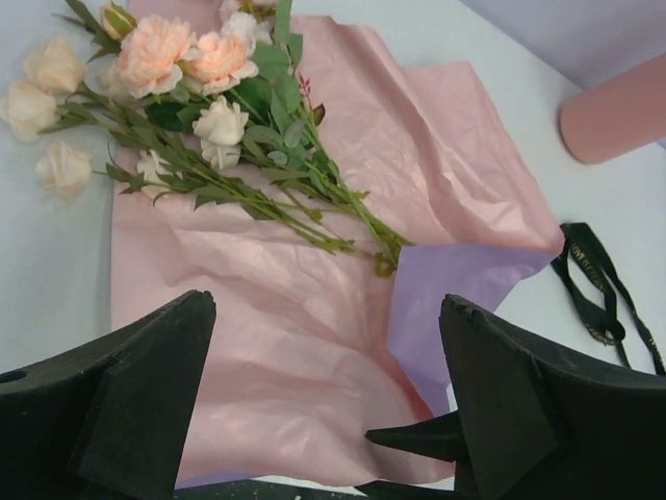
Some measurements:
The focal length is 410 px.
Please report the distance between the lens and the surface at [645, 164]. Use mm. 778 millimetres.
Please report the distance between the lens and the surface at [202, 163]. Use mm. 384 millimetres.
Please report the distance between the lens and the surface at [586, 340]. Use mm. 614 millimetres.
